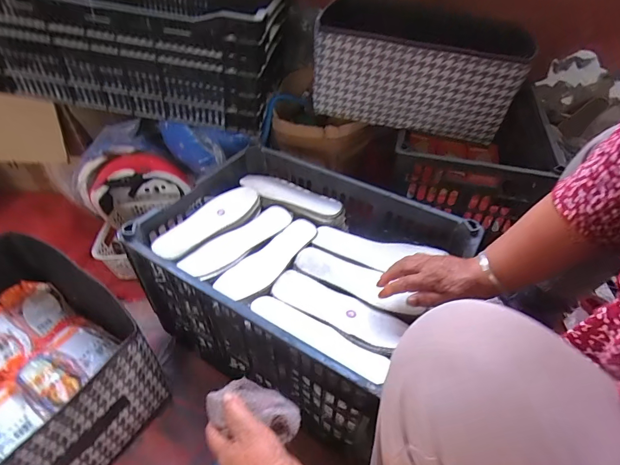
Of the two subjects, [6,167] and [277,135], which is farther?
[6,167]

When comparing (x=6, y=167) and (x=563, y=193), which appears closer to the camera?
(x=563, y=193)

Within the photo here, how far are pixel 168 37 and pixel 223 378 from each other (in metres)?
0.668

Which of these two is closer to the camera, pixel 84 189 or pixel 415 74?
pixel 415 74

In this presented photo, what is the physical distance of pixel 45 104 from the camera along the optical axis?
0.837 meters

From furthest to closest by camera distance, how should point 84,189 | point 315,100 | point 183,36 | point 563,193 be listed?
1. point 84,189
2. point 315,100
3. point 183,36
4. point 563,193

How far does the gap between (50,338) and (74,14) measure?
0.633 m

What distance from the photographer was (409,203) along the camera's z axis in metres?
0.627

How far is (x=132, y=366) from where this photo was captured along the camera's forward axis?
0.547 metres

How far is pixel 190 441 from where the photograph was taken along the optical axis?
599 mm

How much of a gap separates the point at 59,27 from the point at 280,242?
2.028ft

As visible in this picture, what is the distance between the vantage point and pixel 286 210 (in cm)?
69.8

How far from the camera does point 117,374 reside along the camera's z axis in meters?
0.528

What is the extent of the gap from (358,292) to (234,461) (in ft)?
0.981

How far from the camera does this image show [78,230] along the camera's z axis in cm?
101.4

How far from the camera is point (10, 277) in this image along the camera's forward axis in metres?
0.750

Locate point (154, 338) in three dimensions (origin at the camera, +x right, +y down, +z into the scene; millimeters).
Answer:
(-329, 224, 755)

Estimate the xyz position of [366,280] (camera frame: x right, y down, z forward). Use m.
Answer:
(0.091, 0.076, 0.574)

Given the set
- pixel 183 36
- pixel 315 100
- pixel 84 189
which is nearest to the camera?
pixel 183 36

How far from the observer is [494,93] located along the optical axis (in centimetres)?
70.9

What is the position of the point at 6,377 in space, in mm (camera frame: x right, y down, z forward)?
(-541, 257, 636)

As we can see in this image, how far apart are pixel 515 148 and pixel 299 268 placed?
779mm

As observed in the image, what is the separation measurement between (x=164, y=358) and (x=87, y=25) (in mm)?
684
